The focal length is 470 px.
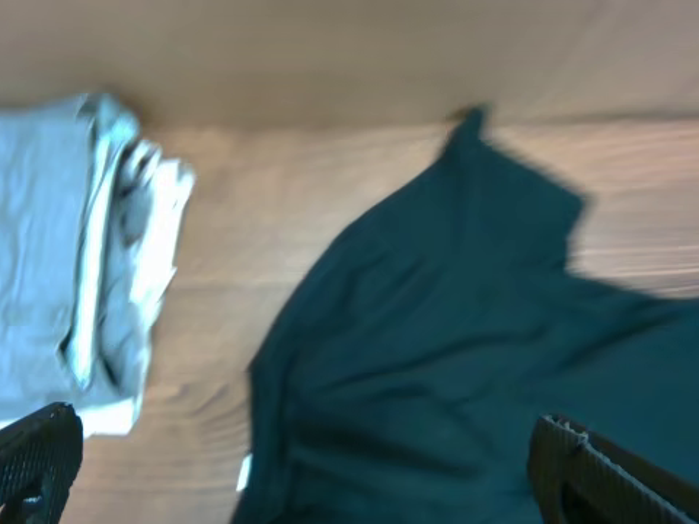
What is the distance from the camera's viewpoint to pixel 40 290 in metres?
0.297

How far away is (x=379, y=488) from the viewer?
375 millimetres

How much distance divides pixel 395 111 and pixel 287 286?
19.4 centimetres

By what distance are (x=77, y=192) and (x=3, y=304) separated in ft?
0.300

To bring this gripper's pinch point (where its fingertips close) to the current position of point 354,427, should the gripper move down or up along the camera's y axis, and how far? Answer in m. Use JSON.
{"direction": "down", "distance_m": 0.101}

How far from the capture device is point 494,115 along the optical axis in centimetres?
47.1

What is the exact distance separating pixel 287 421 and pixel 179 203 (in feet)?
0.720

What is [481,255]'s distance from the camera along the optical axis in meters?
0.438

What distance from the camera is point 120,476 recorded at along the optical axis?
0.370m

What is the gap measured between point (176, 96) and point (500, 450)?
15.98 inches

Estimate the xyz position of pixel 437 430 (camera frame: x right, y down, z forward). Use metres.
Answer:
(0.071, 0.137, 0.391)

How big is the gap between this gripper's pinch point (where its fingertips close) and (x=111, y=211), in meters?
0.286

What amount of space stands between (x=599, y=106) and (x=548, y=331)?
0.725 ft

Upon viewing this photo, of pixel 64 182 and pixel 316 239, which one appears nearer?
pixel 64 182

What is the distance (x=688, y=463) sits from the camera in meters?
0.394

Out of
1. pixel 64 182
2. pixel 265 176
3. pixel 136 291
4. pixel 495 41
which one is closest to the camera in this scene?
pixel 64 182

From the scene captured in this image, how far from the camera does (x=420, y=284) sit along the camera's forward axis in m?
0.428

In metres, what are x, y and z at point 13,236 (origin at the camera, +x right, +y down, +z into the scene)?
(-0.228, -0.017, 0.300)

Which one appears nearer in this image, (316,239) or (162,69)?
(162,69)

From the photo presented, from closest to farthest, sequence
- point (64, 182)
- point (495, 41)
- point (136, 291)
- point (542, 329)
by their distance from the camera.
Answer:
point (64, 182), point (495, 41), point (136, 291), point (542, 329)

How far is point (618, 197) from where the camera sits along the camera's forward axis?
46.3 cm

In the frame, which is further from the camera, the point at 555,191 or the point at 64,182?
the point at 555,191

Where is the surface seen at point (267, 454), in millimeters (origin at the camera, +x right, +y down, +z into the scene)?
(-67, 157, 379)

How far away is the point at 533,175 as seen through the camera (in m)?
0.465

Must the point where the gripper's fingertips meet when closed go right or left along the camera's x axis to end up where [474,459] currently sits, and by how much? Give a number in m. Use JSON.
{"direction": "right", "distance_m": 0.108}

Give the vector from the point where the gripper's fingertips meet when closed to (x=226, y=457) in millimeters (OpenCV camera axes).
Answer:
(-91, 127, 284)

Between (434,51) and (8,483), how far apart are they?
0.380 metres
